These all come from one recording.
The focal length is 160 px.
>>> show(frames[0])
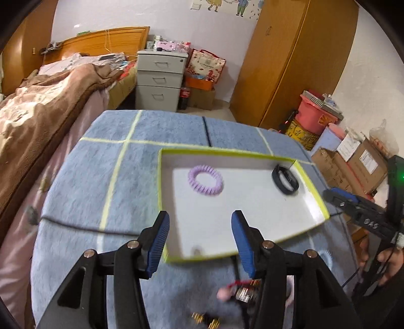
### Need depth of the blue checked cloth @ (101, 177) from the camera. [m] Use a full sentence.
The z-distance from the camera to the blue checked cloth @ (101, 177) is 0.193 m.

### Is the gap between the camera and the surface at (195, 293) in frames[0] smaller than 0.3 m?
yep

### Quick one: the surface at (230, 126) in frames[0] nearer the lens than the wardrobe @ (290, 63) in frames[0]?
yep

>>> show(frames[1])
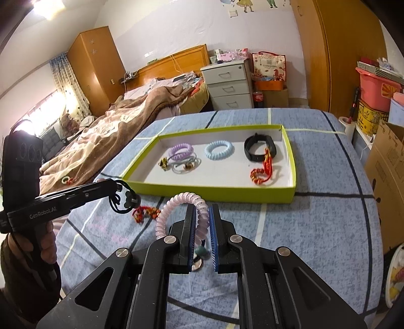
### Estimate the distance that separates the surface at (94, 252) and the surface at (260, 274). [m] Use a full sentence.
Taking depth into account, the surface at (94, 252) and the surface at (260, 274) are 0.260 m apart.

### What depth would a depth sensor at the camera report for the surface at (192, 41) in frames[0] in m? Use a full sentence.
The estimated depth of the surface at (192, 41) in frames[0] from the camera is 1.151 m.

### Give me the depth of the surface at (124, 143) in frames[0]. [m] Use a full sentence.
The depth of the surface at (124, 143) in frames[0] is 0.251 m.

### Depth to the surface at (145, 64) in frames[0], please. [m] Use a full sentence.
The picture puts the surface at (145, 64) in frames[0] at a depth of 0.935 m.

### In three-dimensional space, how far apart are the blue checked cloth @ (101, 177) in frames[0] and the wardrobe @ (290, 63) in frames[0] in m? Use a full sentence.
The distance separating the blue checked cloth @ (101, 177) in frames[0] and the wardrobe @ (290, 63) in frames[0] is roughly 1.141 m.

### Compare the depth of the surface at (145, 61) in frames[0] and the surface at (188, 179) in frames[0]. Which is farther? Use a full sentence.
When the surface at (145, 61) in frames[0] and the surface at (188, 179) in frames[0] are compared by camera distance, the farther is the surface at (145, 61) in frames[0].

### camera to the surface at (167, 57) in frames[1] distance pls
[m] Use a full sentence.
The distance between the camera and the surface at (167, 57) in frames[1] comes out to 1.538 m.

